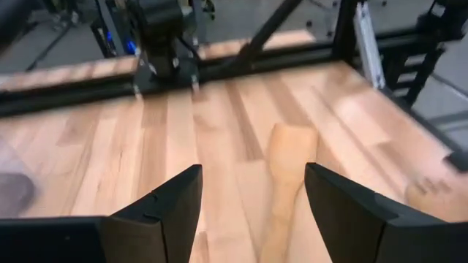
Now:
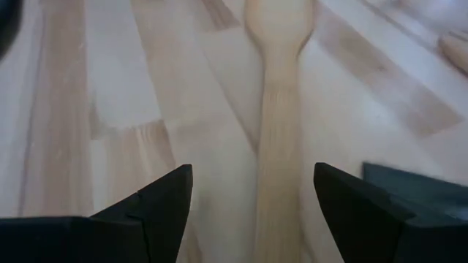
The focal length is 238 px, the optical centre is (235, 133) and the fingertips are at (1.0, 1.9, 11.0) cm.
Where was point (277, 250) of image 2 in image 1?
out of view
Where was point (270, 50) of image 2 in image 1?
[278, 187]
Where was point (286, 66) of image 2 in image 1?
[287, 202]
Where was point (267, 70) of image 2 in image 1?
[274, 203]
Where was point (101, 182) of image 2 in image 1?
out of view
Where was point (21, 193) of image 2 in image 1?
out of view
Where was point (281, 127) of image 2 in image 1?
[275, 250]
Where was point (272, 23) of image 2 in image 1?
[285, 163]
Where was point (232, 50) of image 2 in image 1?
[255, 180]
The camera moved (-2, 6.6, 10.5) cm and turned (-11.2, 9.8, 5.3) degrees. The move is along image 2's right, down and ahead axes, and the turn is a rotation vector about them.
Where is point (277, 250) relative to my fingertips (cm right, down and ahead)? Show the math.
Match in image 1: out of view, so can't triangulate
Depth: about 10.2 cm
Right of the camera = (x - centre x) * depth / focal length = (277 - 235) * 10.2 / 238 = 1.8 cm
Down from the camera = (y - centre y) * depth / focal length = (250 - 133) * 10.2 / 238 = 5.0 cm
Offset = (right, down, depth) - fingertips = (1.8, 5.0, 10.2) - (1.0, 1.9, 11.0) = (0.8, 3.1, -0.8) cm
Between the fingers? no
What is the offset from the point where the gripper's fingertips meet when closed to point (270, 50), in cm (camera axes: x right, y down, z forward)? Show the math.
Match in image 1: (278, 187)
Lens distortion: small
With the camera's turn undone = (278, 187) rotated by (11.2, -9.8, -5.3) degrees = (239, 137)
Shift in y = 137 - 50 = 87 px
Pixels from centre = 137 - 133 = 4 px
Depth = (focal length * move down - pixels from centre * move ahead) / shift = (238 * 6.6 - 4 * 10.5) / 87 = (1570.8 - 42) / 87 = 1528.8 / 87 = 17.6 cm
Right of the camera = (x - centre x) * depth / focal length = (270 - 235) * 17.6 / 238 = 2.6 cm
Down from the camera = (y - centre y) * depth / focal length = (50 - 133) * 17.6 / 238 = -6.1 cm
Offset = (right, down, depth) - fingertips = (2.6, -6.1, 17.6) - (1.0, 1.9, 11.0) = (1.6, -8.0, 6.6) cm
Between the fingers? no
